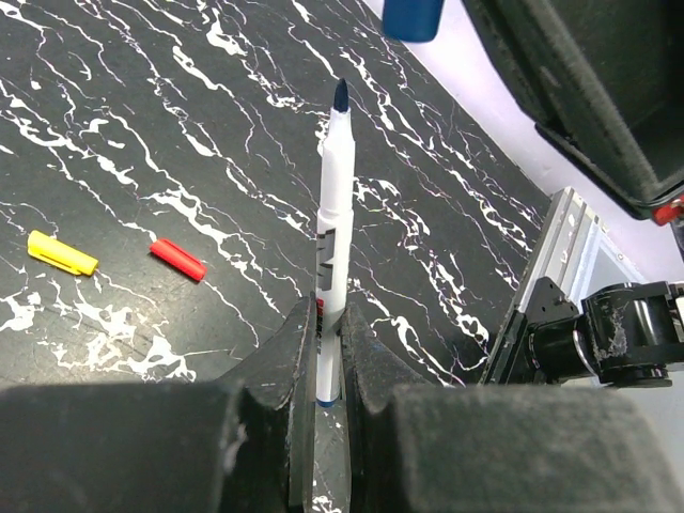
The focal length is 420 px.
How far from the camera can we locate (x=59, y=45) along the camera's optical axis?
1.065ft

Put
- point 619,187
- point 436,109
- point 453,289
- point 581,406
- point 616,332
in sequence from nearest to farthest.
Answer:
point 581,406
point 619,187
point 616,332
point 453,289
point 436,109

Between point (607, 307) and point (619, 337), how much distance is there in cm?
2.7

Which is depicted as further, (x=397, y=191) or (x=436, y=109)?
(x=436, y=109)

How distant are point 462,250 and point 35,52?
42.4cm

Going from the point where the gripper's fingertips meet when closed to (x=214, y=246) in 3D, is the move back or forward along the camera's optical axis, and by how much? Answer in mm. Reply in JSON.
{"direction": "forward", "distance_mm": 179}

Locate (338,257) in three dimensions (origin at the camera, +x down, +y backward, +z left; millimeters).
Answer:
(-1, -120, -1)

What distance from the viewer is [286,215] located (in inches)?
14.60

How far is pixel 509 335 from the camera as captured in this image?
0.449m

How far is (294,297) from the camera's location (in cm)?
34.5

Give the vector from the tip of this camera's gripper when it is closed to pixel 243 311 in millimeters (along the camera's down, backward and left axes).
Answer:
(21, -171, 68)

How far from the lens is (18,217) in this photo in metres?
0.270

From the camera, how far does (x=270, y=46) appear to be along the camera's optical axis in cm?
43.6

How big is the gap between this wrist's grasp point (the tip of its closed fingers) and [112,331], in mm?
191

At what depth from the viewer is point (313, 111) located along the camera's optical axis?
0.432m

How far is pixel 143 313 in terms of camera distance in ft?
0.937

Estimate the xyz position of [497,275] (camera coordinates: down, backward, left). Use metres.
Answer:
(0.018, -0.481, -0.187)

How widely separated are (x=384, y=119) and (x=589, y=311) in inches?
11.48

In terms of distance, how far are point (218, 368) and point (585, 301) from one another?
1.104 ft

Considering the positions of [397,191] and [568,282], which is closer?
[397,191]

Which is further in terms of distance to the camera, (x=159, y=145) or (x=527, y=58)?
(x=159, y=145)

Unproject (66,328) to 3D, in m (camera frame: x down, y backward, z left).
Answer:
(0.044, -0.261, 0.168)

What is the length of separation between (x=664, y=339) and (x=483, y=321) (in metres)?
0.153

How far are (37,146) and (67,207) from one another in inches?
1.96

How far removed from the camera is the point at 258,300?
1.080 ft

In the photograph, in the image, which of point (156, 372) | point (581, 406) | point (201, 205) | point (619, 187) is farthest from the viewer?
point (201, 205)

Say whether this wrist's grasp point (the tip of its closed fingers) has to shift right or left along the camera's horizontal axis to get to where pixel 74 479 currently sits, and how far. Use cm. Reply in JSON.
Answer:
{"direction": "left", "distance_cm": 1.7}
